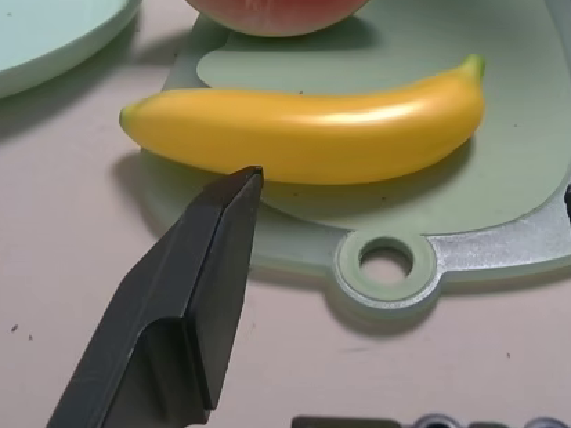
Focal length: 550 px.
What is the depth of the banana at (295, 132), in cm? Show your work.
Real size ~ 12.9 cm
Endpoints: (149, 150), (482, 111)
Apparent size = sqrt((482 - 149)**2 + (150 - 111)**2) = 335 px
Depth = focal length * real size / apparent size = 550 * 12.9 / 335 = 21.2 cm
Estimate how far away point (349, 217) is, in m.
0.201
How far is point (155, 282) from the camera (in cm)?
8.4
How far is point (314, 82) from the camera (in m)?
0.263
